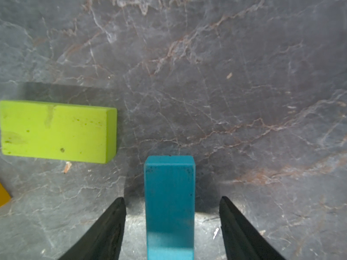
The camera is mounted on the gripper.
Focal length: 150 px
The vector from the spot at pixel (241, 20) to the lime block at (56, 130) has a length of 12.5 centimetres.
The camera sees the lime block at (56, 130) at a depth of 8.3 centimetres.
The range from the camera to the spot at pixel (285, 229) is 10.6 centimetres.
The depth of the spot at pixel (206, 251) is 10.9 centimetres.
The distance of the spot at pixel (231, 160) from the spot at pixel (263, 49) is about 6.9 centimetres.
